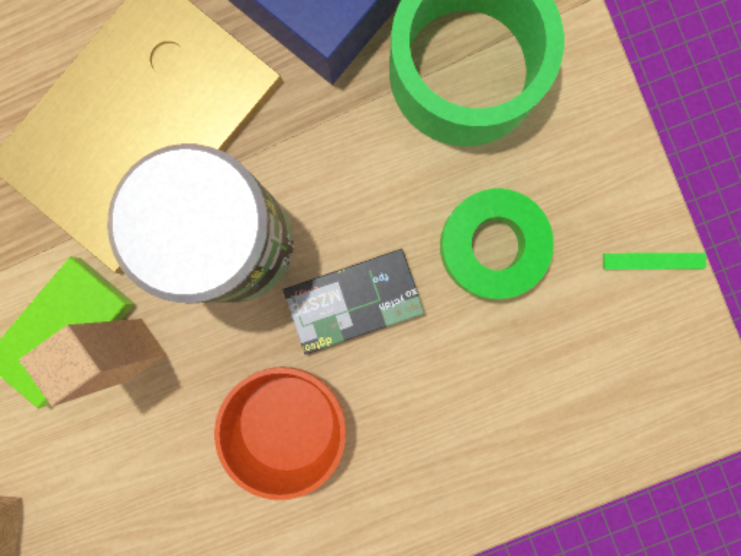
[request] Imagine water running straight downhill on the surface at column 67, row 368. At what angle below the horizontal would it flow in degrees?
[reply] 0
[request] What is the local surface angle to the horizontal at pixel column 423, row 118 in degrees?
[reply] 90
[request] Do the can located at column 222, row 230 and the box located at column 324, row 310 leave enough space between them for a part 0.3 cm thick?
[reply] Yes
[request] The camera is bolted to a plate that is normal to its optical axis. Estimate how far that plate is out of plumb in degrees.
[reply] 88
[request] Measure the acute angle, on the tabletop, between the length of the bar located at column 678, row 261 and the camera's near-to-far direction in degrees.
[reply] 88
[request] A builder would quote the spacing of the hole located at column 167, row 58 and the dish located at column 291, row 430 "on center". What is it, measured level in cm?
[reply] 23.5
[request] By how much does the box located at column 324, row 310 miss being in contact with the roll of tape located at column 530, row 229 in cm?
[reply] 2.1
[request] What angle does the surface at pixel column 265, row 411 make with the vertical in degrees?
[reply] 90
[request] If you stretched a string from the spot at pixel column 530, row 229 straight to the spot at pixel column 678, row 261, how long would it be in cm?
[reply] 9.7
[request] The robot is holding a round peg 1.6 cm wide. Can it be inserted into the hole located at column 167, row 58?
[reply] Yes
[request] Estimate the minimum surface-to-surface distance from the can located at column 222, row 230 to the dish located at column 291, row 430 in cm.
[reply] 4.2
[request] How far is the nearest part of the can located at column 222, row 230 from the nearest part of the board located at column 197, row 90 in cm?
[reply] 0.5
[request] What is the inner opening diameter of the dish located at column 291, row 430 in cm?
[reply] 6.9
